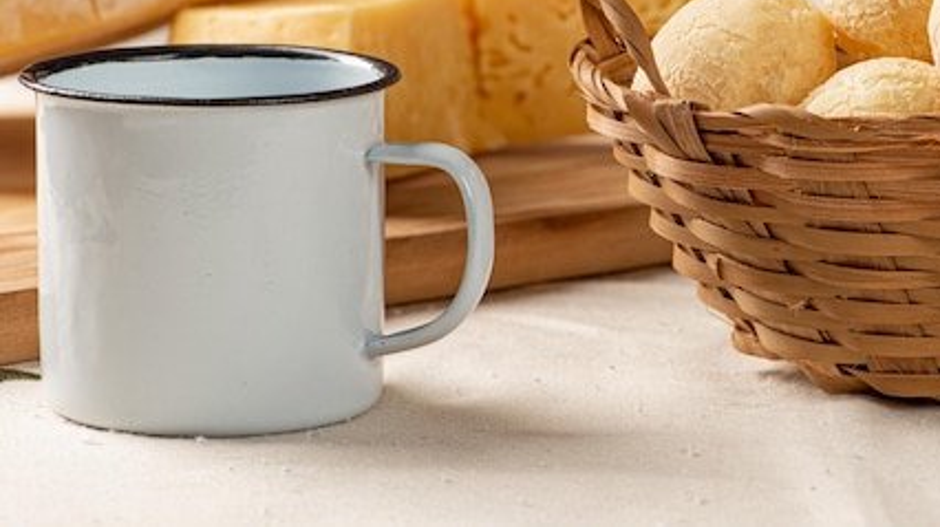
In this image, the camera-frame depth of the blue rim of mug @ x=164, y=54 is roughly 72.1 centimetres.
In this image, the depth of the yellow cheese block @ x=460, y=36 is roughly 92.4 centimetres.
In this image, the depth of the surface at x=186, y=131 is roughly 66.1 centimetres.
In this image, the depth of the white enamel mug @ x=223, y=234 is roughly 66.3 centimetres.
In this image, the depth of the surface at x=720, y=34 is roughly 69.2 centimetres.
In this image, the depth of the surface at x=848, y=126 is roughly 65.4 centimetres.
